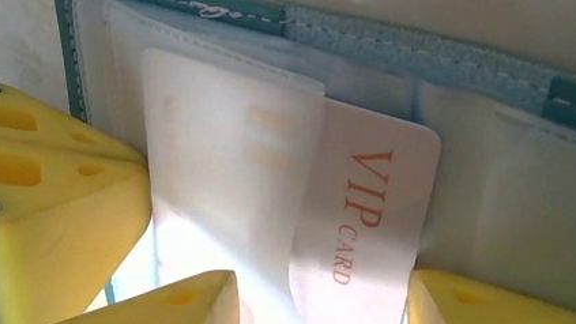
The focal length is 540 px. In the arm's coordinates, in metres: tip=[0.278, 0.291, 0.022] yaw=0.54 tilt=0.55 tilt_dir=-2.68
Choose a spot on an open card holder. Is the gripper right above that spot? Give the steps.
Open card holder: pixel (432, 53)
Going straight down, the gripper lands at: (338, 280)
Offset right in the image ≈ 0.011 m
Offset up in the image ≈ 0.044 m
Image right, in the arm's axes = (cos(yaw), sin(yaw)) = (cos(0.54), sin(0.54)) = (0.858, 0.514)
Image up, in the arm's axes = (-sin(yaw), cos(yaw)) = (-0.514, 0.858)
Move = offset right × image right + offset up × image up = 0.011 × (0.858, 0.514) + 0.044 × (-0.514, 0.858) = (-0.013, 0.043) m
Goal = tip + move = (0.278, 0.291) + (-0.013, 0.043) = (0.265, 0.334) m
Length of the move = √((-0.013)² + 0.043²) = 0.045 m
Lined up (within 0.02 m)? 0.045 ≥ 0.02, so no
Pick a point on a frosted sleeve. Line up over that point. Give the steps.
Frosted sleeve: pixel (214, 130)
Going straight down, the gripper lands at: (338, 280)
Offset right in the image ≈ -0.026 m
Offset up in the image ≈ 0.024 m
Image right, in the arm's axes = (cos(yaw), sin(yaw)) = (cos(0.54), sin(0.54)) = (0.858, 0.514)
Image up, in the arm's axes = (-sin(yaw), cos(yaw)) = (-0.514, 0.858)
Move = offset right × image right + offset up × image up = -0.026 × (0.858, 0.514) + 0.024 × (-0.514, 0.858) = (-0.035, 0.007) m
Goal = tip + move = (0.278, 0.291) + (-0.035, 0.007) = (0.243, 0.298) m
Length of the move = √((-0.035)² + 0.007²) = 0.036 m
Lined up to begin with (within 0.02 m)? 0.036 ≥ 0.02, so no
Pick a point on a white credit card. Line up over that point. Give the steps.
White credit card: pixel (364, 210)
Going straight down, the gripper lands at: (338, 280)
Offset right in the image ≈ 0.003 m
Offset up in the image ≈ 0.015 m
Image right, in the arm's axes = (cos(yaw), sin(yaw)) = (cos(0.54), sin(0.54)) = (0.858, 0.514)
Image up, in the arm's axes = (-sin(yaw), cos(yaw)) = (-0.514, 0.858)
Move = offset right × image right + offset up × image up = 0.003 × (0.858, 0.514) + 0.015 × (-0.514, 0.858) = (-0.005, 0.014) m
Goal = tip + move = (0.278, 0.291) + (-0.005, 0.014) = (0.273, 0.305) m
Length of the move = √((-0.005)² + 0.014²) = 0.015 m
Lined up to begin with (within 0.02 m)? 0.015 < 0.02, so yes
